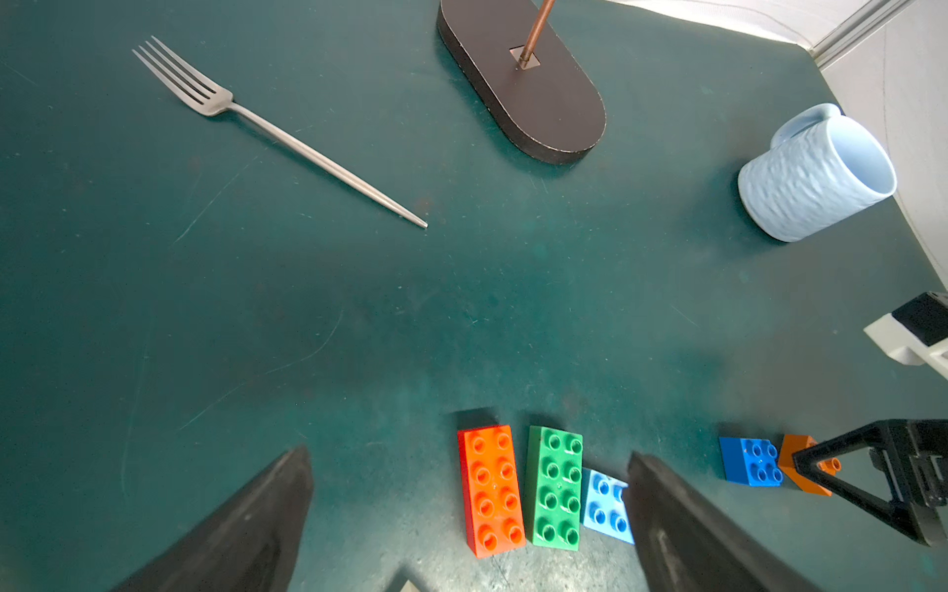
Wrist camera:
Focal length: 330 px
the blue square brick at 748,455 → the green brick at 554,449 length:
17cm
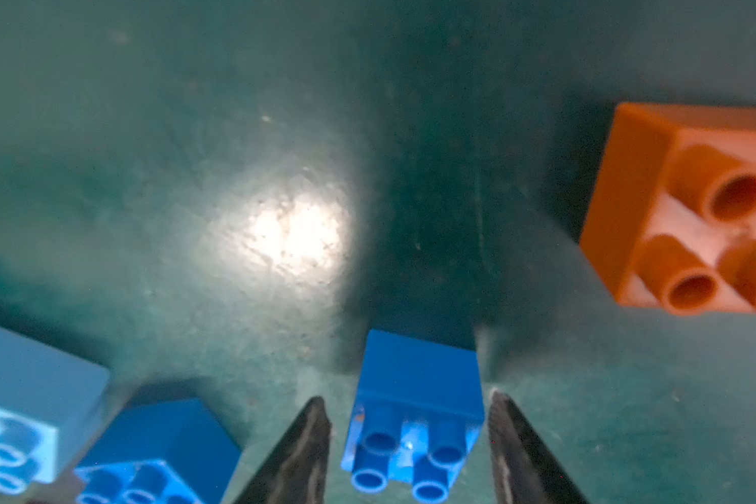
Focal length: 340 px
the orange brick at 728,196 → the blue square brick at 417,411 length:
7cm
